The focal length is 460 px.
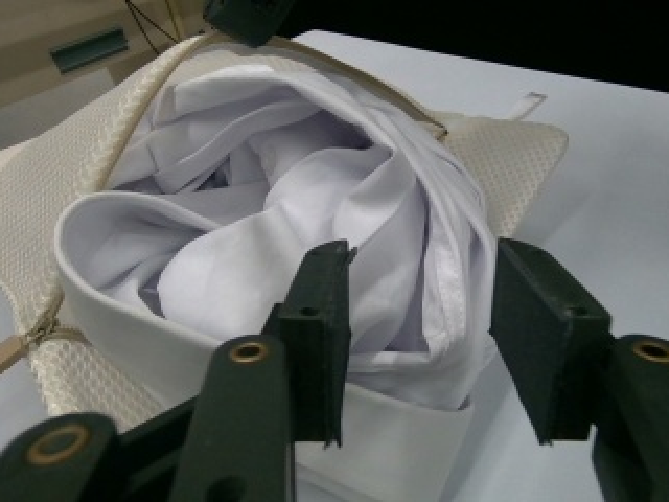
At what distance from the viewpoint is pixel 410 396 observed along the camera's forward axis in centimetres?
12.8

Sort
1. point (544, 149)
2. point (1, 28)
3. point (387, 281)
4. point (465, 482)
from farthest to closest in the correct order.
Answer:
point (1, 28), point (544, 149), point (465, 482), point (387, 281)

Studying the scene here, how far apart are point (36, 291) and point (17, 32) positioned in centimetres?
137.8

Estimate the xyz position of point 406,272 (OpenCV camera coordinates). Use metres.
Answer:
(0.021, 0.006, 0.130)

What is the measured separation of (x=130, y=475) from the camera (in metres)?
0.06

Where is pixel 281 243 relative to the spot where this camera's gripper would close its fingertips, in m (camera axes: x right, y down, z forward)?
(-0.036, -0.010, 0.028)

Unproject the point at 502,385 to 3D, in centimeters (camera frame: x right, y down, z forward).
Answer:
(7.8, 6.2, 20.2)

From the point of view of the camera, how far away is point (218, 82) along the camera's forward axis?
0.584 ft

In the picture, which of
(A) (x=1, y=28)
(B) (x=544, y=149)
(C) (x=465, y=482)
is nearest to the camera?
(C) (x=465, y=482)

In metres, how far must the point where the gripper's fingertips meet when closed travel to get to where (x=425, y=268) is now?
0.02

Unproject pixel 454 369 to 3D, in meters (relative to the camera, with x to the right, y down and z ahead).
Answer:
(0.034, 0.033, 0.125)

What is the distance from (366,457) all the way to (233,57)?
0.526 ft

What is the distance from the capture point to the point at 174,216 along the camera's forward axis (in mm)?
175

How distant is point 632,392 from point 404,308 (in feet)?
0.24

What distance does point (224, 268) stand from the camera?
0.15 meters

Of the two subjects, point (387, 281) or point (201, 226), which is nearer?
point (387, 281)

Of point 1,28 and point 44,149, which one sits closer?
point 44,149

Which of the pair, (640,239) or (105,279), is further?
(640,239)

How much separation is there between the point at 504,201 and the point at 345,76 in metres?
0.10

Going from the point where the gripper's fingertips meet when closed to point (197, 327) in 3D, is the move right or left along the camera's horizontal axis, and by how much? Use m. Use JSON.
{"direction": "left", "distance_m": 0.061}

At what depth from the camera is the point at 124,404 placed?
168 millimetres

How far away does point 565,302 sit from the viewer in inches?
2.87

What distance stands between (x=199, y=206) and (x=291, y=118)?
54 mm

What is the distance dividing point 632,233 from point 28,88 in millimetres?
1508

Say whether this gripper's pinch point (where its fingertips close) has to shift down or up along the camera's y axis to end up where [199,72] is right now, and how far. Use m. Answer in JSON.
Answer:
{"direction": "up", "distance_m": 0.078}

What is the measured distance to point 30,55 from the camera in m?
1.27

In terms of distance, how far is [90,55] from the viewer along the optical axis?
1.37 metres
